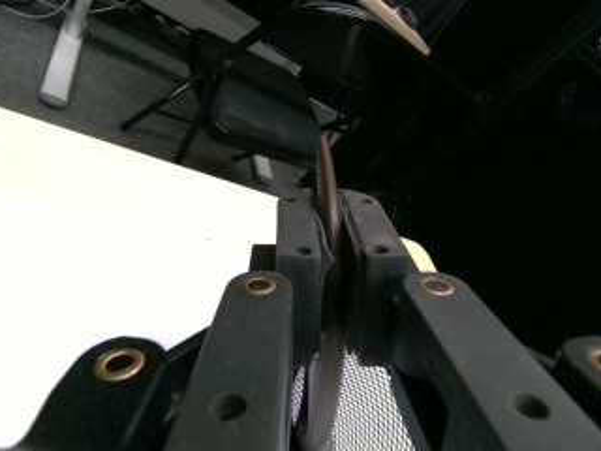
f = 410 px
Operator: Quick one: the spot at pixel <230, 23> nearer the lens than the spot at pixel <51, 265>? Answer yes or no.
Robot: No
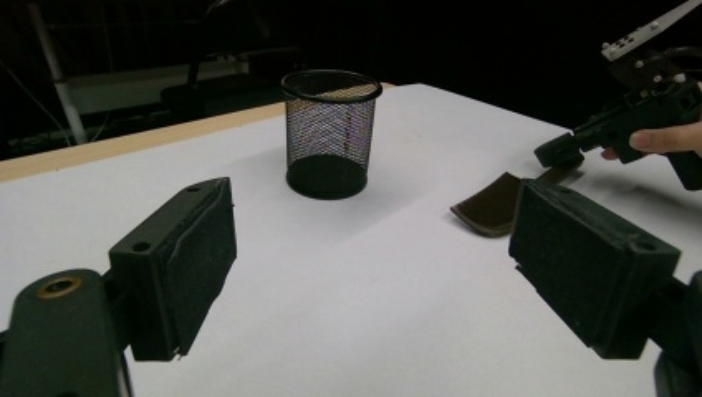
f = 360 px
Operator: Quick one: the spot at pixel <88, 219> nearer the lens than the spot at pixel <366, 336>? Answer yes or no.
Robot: No
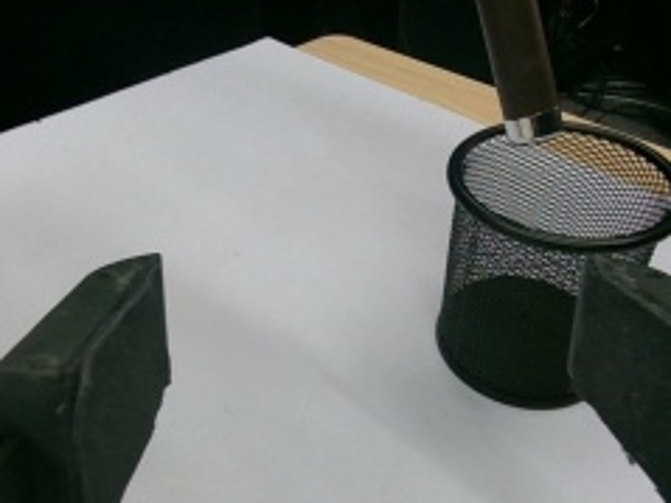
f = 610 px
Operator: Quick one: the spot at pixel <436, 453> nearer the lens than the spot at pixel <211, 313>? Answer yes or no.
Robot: Yes
